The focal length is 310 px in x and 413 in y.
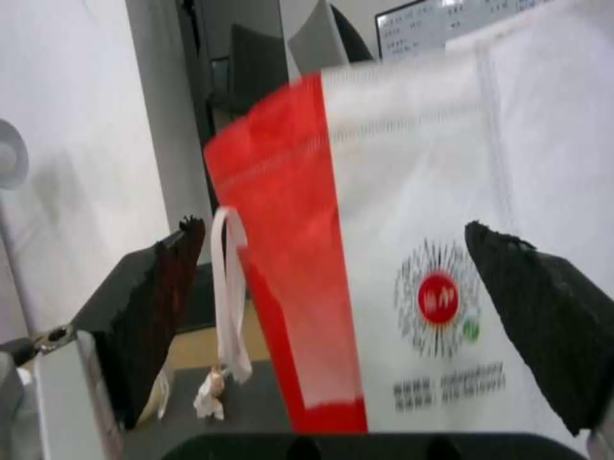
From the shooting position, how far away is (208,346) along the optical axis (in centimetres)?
66.3

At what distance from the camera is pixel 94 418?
0.196ft

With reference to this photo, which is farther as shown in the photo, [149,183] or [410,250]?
[149,183]

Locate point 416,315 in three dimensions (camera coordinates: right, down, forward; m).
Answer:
(0.057, 0.034, 0.162)

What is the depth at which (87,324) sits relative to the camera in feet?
0.245

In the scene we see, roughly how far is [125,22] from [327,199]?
0.882m

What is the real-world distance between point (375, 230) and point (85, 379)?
127mm

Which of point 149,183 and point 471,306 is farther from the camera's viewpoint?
point 149,183

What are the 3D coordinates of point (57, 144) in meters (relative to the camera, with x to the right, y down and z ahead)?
(-0.710, -0.180, 0.884)

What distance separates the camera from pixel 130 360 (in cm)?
7.9

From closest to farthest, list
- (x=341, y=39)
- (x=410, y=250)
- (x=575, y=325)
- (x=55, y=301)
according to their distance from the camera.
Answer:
1. (x=575, y=325)
2. (x=410, y=250)
3. (x=55, y=301)
4. (x=341, y=39)

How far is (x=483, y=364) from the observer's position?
0.528 feet

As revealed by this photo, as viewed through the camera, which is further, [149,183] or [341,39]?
[341,39]

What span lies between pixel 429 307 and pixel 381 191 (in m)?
0.052

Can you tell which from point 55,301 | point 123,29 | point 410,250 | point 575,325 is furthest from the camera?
point 55,301

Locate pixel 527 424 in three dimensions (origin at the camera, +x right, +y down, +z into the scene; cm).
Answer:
(11.5, 7.6, 16.0)

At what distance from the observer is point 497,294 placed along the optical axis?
0.105m

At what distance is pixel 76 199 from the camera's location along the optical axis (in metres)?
0.902

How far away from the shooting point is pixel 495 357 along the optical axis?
161mm

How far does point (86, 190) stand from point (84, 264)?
170 millimetres

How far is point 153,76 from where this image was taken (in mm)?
861

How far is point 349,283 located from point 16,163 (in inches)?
38.10

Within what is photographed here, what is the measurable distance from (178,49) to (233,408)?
2.784 feet
